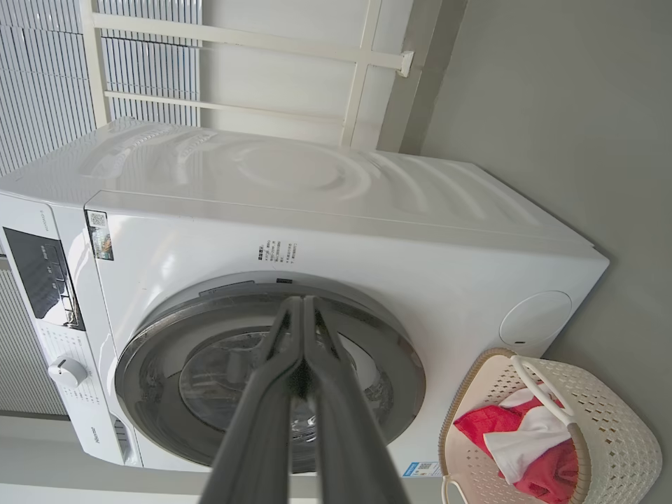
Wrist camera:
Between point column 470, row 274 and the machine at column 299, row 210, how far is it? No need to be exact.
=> ~24 cm
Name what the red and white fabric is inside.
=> A cream-coloured perforated basket.
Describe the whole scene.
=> The view is turned on its side and shows a white front-loading washing machine with a dark round door, standing on a grey floor. A light perforated basket with red and white cloth sits by the machine, and there are white railings and slatted panels behind it. A grey gripper reaches in from the edge of the image in front of the door.
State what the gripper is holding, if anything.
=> The gripper doesn't appear to be holding anything.
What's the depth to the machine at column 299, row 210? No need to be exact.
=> ~46 cm
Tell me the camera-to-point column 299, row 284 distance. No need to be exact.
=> ~42 cm
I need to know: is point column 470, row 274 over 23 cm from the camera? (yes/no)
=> yes
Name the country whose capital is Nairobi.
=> Nairobi is the capital of Kenya.
